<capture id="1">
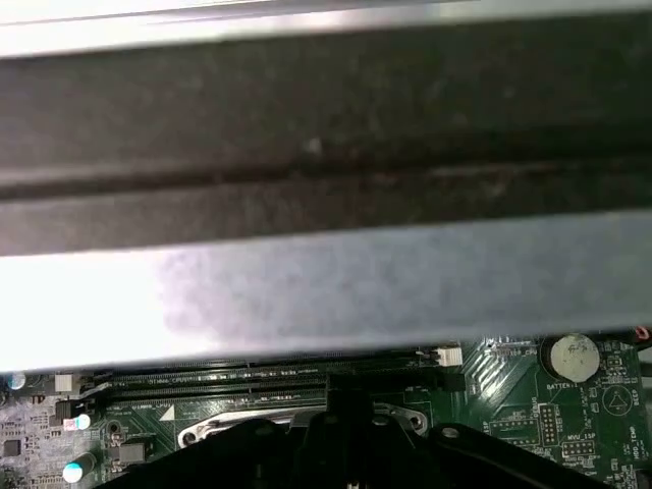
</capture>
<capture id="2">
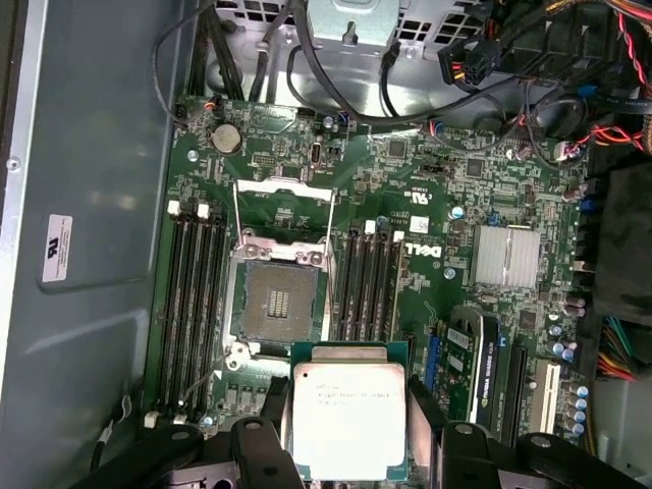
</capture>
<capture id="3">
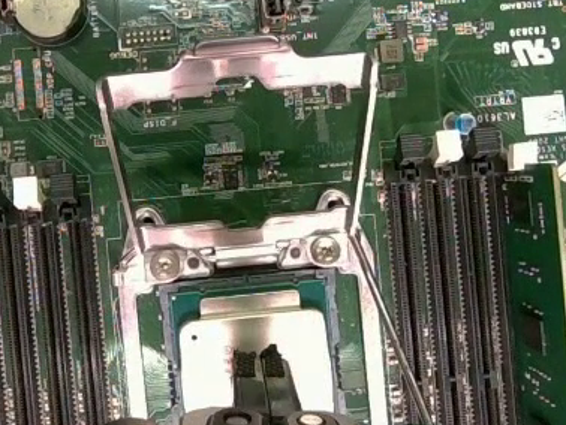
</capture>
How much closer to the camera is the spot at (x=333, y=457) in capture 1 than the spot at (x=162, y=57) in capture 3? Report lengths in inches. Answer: 3 in
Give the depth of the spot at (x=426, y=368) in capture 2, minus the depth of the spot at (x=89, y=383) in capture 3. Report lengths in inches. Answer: 5 in
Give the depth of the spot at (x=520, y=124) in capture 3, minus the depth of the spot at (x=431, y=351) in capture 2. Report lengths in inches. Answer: -4 in
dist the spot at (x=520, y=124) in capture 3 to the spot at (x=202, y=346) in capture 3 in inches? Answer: 5 in
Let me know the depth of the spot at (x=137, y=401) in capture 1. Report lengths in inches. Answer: 7 in
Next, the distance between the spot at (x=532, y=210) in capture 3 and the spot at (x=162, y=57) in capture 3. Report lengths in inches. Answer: 4 in
